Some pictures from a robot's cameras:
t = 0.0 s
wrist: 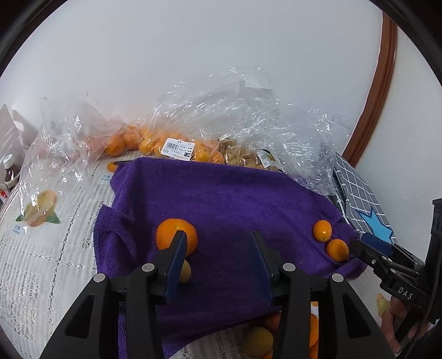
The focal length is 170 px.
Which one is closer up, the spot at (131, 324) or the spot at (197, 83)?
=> spot at (131, 324)
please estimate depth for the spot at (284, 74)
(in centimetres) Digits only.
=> 33.1
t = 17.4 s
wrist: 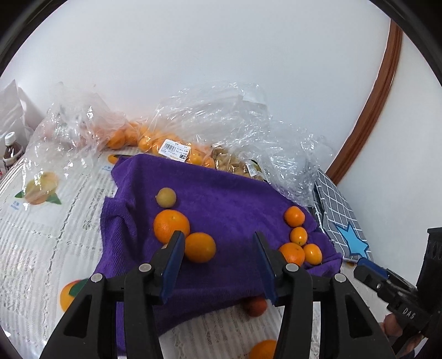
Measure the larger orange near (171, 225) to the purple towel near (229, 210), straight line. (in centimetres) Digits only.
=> 12.8
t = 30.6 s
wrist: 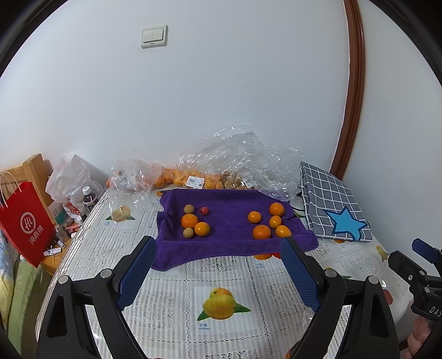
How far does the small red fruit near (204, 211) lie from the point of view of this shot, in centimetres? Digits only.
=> 43.6
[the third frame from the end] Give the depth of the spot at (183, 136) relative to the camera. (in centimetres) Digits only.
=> 31.4
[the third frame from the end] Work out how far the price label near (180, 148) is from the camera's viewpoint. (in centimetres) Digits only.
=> 30.1
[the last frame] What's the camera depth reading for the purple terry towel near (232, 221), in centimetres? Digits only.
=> 43.1
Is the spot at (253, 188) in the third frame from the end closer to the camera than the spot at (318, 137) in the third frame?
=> yes
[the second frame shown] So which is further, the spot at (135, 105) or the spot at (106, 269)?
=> spot at (135, 105)
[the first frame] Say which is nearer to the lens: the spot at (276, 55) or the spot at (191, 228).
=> spot at (191, 228)
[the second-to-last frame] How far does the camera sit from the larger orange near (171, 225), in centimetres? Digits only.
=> 16.8
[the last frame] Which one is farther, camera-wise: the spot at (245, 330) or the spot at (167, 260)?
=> spot at (167, 260)
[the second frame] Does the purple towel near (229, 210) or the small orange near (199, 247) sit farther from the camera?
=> purple towel
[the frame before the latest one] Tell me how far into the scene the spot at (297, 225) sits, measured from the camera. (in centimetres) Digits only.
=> 29.4
